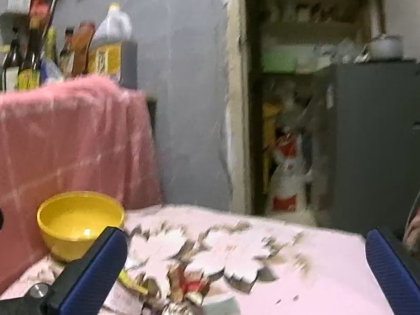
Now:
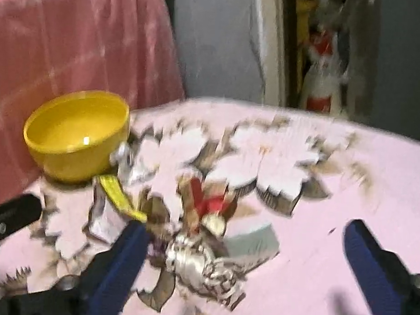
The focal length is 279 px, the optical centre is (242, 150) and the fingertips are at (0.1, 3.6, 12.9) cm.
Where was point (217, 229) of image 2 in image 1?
[198, 300]
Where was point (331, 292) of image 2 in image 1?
out of view
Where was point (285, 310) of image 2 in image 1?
out of view
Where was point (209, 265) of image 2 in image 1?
out of view
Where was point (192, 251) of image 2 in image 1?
[180, 314]
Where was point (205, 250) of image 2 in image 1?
[190, 313]
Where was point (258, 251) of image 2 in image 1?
[226, 314]
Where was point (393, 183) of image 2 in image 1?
[328, 267]
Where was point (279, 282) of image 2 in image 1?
out of view
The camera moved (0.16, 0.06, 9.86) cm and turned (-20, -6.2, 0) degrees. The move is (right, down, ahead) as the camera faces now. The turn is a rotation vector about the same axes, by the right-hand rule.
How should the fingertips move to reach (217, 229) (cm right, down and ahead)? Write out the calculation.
In image 1: (198, 300)
Lens distortion: too large to triangulate
Estimated depth ≈ 18.3 cm
Right of the camera = (x − centre x) × depth ÷ focal length = (217 − 242) × 18.3 ÷ 279 = -1.6 cm
Down from the camera = (y − centre y) × depth ÷ focal length = (229 − 150) × 18.3 ÷ 279 = 5.2 cm
From the fingertips = (right, down, depth) − fingertips = (-1.6, 5.2, 18.3) − (0.1, 3.6, 12.9) = (-1.7, 1.6, 5.4) cm
Would the fingertips close on that exact spot? no
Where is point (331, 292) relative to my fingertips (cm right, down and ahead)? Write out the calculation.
In image 1: out of view, so can't triangulate
Estimated depth ≈ 15.3 cm
Right of the camera ≈ 5.6 cm
Down from the camera ≈ 8.9 cm
From the fingertips = (right, down, depth) − fingertips = (5.6, 8.9, 15.3) − (0.1, 3.6, 12.9) = (5.5, 5.3, 2.4) cm
Would the fingertips close on that exact spot? no
